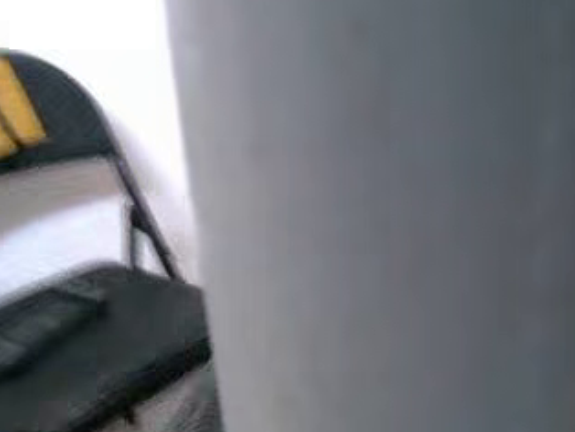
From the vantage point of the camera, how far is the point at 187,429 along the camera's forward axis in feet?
0.240

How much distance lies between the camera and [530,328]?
0.163 ft

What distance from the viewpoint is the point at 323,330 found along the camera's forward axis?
56mm

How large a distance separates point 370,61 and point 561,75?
1.2cm

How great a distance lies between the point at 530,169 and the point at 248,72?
21mm

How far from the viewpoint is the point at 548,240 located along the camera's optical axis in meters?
0.047

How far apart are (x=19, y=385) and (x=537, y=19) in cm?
97.2

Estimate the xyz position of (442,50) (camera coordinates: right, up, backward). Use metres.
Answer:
(0.010, 0.010, -0.046)

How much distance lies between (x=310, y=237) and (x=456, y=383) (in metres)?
0.015

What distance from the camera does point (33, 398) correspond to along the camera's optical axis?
0.908 m

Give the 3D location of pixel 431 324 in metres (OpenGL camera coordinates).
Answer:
(0.010, -0.008, -0.052)

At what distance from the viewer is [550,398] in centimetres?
5.1

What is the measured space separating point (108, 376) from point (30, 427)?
104mm

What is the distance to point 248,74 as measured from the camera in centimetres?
5.3

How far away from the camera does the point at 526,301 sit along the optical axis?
0.049m

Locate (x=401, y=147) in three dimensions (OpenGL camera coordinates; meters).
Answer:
(0.008, 0.005, -0.049)

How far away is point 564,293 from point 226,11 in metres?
0.030

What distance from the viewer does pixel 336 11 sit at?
4.8cm
